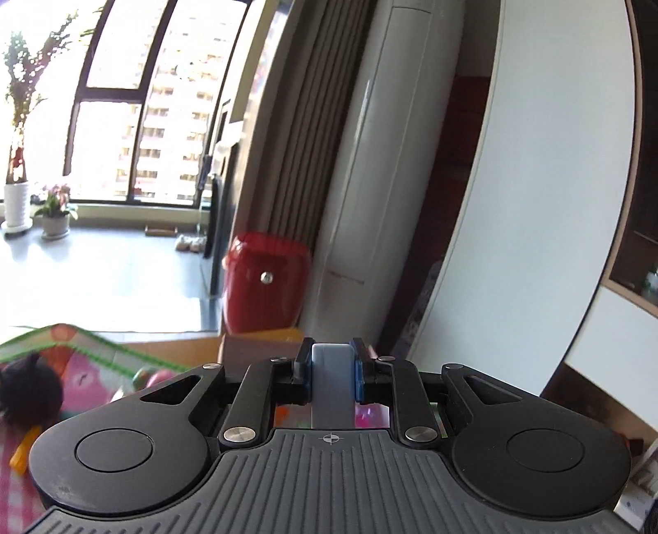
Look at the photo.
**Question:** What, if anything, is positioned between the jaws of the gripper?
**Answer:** A pale grey, block-like object

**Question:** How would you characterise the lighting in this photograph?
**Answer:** Strong daylight overexposes the window area, while the interior is comparatively dim.

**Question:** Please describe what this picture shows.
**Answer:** A black and grey gripper is seen in the foreground of a home interior, with a colourful patterned mat and small items at the left, a shiny red object near a curtain, white furniture at the right, and potted plants beside large windows.

**Question:** As seen in the photo, which lies farther from the camera: the spot at x=332, y=386 or the white cabinet at x=370, y=185?
**Answer:** white cabinet

